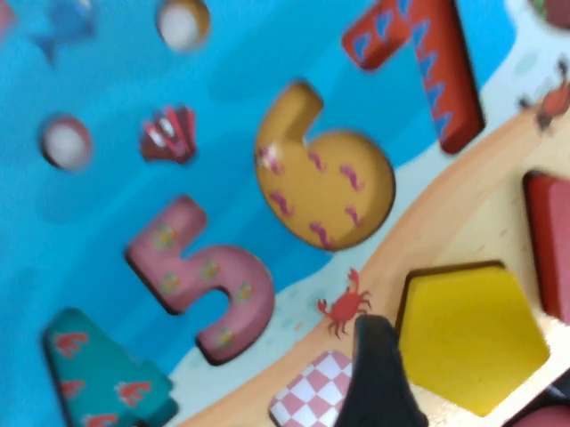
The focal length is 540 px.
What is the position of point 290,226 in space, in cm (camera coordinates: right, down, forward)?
(0.1, 0.2, 13.3)

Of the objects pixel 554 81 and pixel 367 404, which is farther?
pixel 554 81

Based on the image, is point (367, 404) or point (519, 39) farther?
point (519, 39)

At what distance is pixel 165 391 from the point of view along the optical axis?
140mm

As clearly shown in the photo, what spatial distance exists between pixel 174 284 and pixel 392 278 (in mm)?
54

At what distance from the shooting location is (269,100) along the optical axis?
12.8 cm

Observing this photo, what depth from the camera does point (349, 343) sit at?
139 mm

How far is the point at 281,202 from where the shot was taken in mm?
132

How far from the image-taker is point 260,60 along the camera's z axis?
5.01 inches

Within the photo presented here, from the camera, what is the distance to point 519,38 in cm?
12.7

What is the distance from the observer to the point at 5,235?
13.2cm

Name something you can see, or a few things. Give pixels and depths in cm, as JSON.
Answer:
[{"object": "checkered square", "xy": [313, 400], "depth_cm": 14.3}]

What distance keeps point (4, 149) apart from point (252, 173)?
2.28 inches

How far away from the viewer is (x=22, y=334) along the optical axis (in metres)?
0.14

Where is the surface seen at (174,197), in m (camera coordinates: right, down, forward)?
(-0.027, -0.005, 0.131)

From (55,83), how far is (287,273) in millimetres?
70
